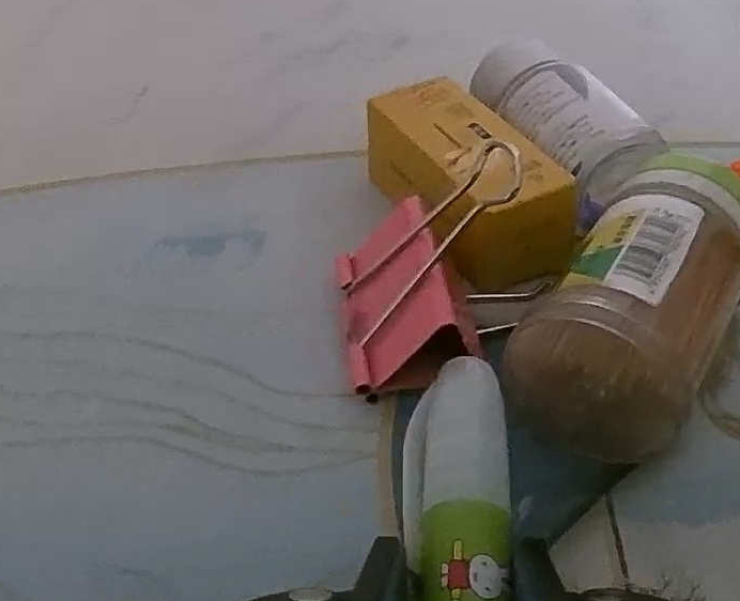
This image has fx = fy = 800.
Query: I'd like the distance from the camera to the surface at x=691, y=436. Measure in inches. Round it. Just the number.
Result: 7
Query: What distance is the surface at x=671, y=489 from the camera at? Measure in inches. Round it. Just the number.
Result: 7
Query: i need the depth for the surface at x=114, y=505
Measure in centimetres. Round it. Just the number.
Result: 17
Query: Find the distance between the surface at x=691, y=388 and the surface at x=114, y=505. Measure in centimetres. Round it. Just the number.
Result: 13
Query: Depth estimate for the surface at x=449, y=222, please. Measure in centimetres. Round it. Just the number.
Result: 21
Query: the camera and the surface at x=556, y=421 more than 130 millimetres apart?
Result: yes
